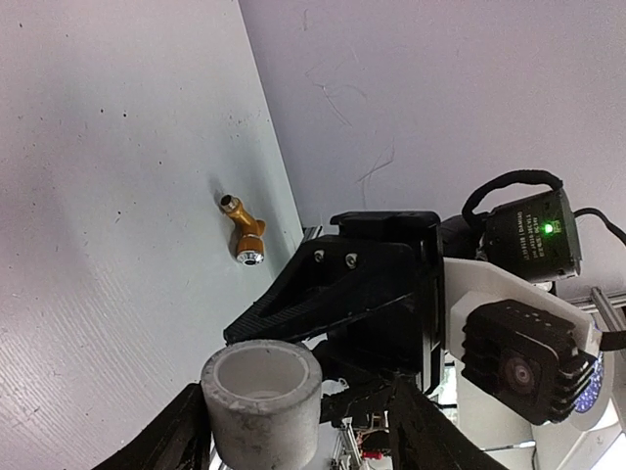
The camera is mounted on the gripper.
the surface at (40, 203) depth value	201 mm.
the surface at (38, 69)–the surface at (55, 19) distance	56 mm.
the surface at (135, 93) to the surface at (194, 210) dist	156 mm.
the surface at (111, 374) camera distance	244 mm.
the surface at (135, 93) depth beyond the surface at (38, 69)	112 mm.
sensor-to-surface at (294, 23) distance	567 mm.
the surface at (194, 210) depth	391 mm.
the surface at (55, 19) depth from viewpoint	198 mm.
